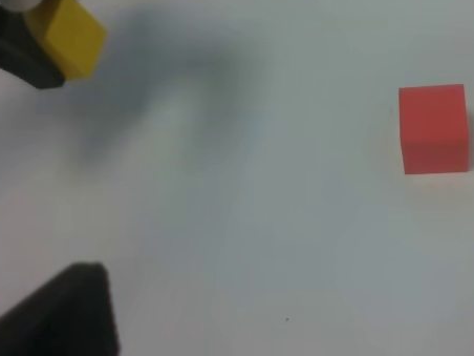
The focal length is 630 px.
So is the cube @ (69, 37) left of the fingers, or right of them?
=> left
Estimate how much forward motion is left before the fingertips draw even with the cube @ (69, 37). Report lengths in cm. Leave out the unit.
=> 22.4
